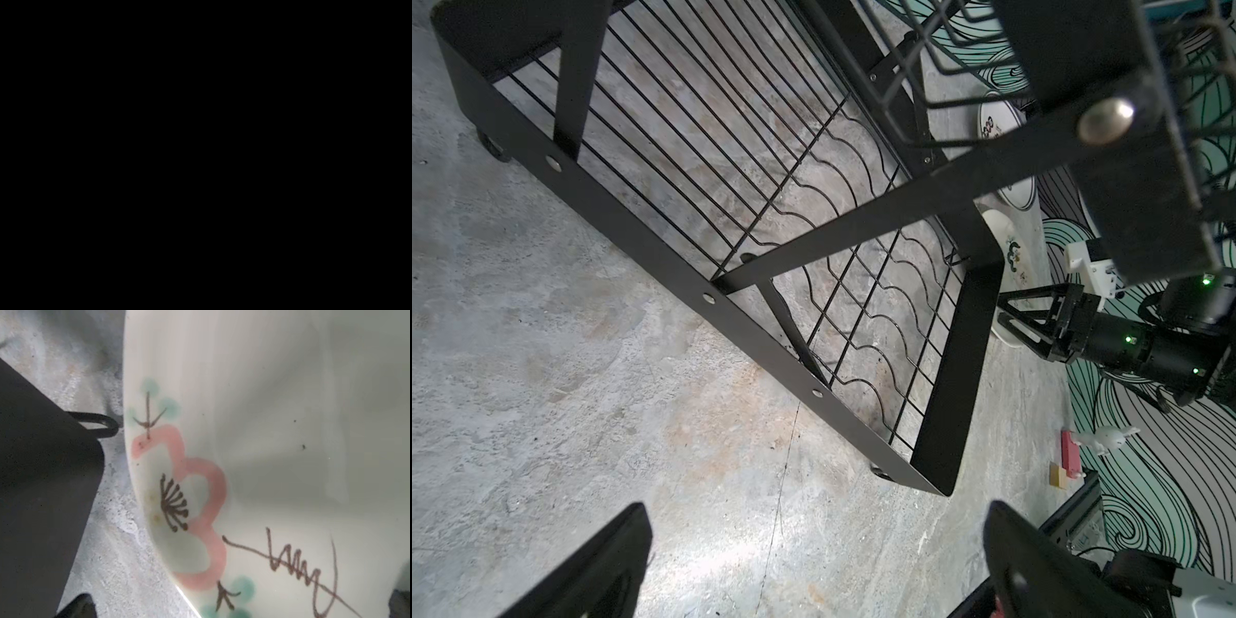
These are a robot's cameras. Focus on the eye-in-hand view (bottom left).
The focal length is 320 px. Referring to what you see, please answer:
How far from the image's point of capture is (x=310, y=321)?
0.096 metres

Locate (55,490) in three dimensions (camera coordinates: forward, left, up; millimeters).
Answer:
(115, 49, -8)

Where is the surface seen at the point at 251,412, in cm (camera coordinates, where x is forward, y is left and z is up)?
(11.1, -1.7, 1.7)

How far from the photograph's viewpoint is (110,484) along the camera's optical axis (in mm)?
161

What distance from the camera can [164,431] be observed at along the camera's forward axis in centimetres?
12.1

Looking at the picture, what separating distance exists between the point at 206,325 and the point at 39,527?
0.285 ft

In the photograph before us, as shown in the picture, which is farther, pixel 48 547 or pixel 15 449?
pixel 48 547

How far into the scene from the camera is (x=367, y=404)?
3.64 inches

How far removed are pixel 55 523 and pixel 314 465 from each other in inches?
3.69

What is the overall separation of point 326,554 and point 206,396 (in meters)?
0.066

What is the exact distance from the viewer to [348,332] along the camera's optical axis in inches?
3.58

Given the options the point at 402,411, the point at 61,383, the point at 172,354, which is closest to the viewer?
the point at 402,411

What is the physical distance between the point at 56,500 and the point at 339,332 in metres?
0.108

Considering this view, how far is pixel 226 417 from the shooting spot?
115 millimetres

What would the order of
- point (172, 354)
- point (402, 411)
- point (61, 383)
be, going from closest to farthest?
point (402, 411) < point (172, 354) < point (61, 383)

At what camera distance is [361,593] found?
4.02 inches

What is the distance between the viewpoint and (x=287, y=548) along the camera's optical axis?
11.2 cm

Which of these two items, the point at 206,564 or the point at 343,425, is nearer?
the point at 343,425

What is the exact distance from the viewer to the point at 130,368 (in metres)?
0.118

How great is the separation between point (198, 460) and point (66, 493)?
0.048 meters

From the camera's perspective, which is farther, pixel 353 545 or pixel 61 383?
pixel 61 383

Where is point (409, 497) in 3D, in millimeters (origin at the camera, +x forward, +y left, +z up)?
(94, -63, -10)
